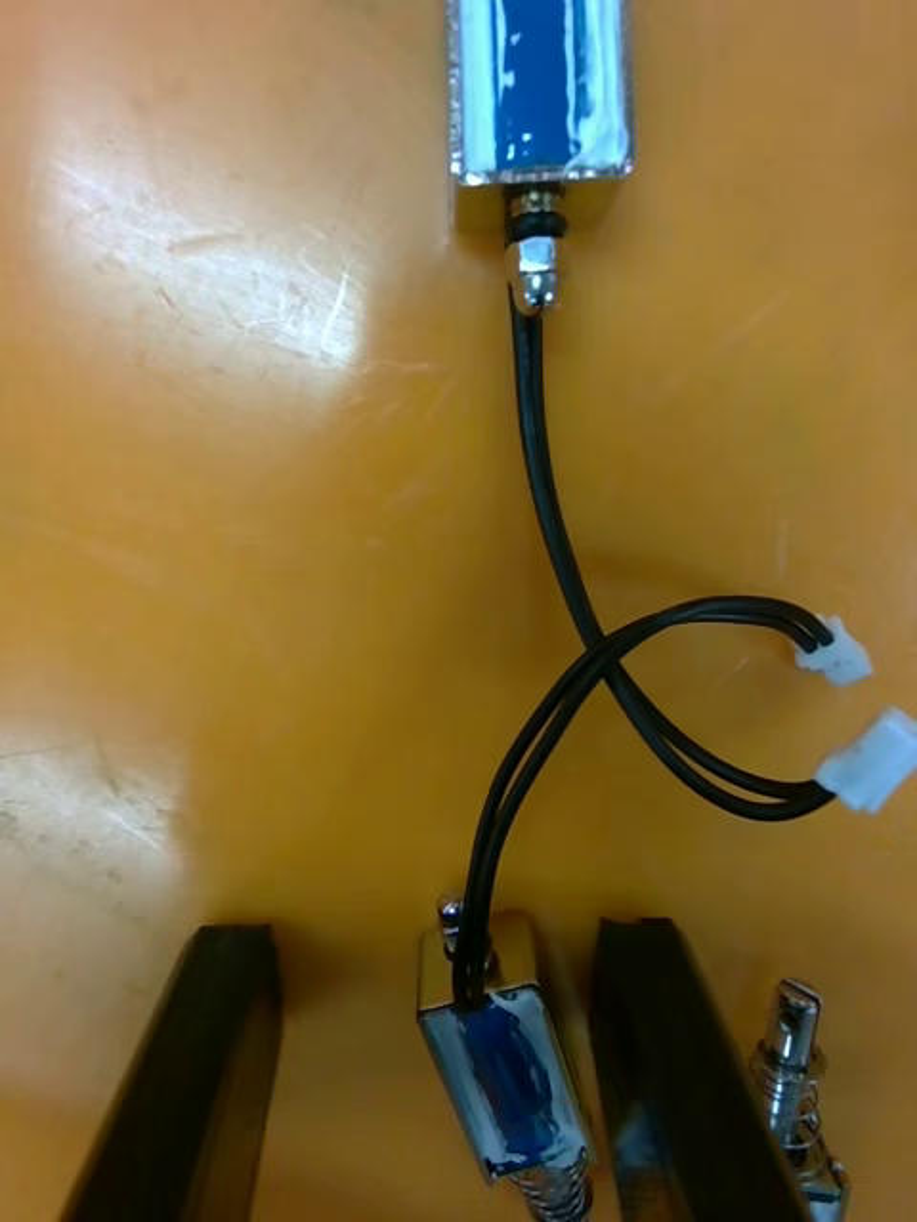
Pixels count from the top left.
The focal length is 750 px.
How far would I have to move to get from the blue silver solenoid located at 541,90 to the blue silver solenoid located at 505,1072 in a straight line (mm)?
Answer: 104
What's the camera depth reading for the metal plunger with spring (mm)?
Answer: 97
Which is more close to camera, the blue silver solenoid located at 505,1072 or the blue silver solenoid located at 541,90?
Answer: blue silver solenoid located at 541,90
